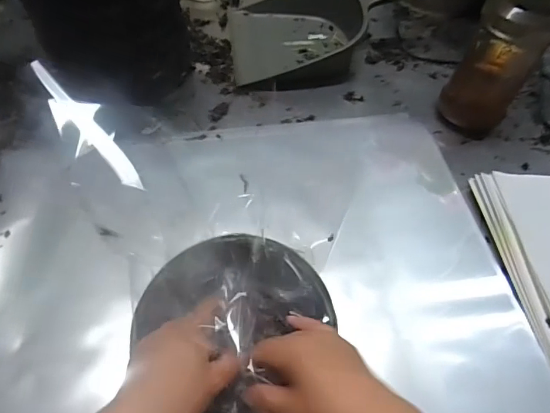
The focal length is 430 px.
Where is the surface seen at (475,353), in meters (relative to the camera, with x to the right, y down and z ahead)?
(0.211, 0.154, 0.468)

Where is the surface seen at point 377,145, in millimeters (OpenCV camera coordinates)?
(147, -87, 621)

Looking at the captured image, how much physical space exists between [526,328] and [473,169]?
22.7 cm

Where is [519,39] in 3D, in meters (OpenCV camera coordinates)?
(0.314, -0.216, 0.558)

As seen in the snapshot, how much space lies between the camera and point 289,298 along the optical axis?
43.1 centimetres

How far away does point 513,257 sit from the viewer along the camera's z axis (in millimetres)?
520

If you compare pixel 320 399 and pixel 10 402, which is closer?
pixel 320 399

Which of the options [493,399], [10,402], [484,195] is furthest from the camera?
[484,195]

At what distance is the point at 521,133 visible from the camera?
662mm

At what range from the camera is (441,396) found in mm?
471

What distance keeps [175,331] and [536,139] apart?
60.3cm

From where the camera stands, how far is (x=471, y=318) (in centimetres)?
48.2

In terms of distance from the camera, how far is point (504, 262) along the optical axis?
52.2 centimetres

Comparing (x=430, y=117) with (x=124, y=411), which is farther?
(x=430, y=117)

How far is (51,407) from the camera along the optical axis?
1.302ft

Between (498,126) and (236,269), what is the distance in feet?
1.551

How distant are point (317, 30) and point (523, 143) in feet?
1.280

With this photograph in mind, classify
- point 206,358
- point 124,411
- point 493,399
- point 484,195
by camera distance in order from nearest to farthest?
1. point 124,411
2. point 206,358
3. point 493,399
4. point 484,195

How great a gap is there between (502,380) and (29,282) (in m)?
0.502

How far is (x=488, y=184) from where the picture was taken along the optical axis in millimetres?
576

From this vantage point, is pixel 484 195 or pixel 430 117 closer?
pixel 484 195

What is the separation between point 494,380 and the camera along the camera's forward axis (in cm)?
45.4

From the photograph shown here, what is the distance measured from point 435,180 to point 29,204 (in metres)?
0.518
